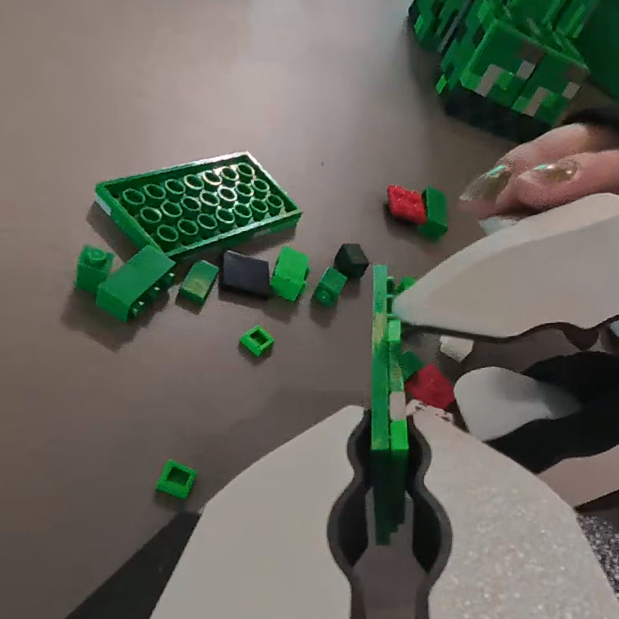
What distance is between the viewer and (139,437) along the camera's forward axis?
165mm

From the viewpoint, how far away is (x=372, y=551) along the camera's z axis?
164mm

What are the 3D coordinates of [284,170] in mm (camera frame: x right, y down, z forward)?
(-7, -52, 269)

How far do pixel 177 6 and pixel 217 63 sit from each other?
0.117 feet

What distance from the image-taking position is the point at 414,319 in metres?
0.13

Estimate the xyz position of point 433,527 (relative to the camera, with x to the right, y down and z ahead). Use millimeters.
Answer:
(20, 35, 91)

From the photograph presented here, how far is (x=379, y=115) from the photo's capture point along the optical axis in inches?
13.04

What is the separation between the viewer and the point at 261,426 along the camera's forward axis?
0.18m

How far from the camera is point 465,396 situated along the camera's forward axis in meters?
0.19

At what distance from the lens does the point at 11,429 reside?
15.4 centimetres

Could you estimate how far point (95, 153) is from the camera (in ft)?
0.76

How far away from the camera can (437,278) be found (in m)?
0.13

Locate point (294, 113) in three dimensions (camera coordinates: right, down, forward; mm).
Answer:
(-3, -81, 300)
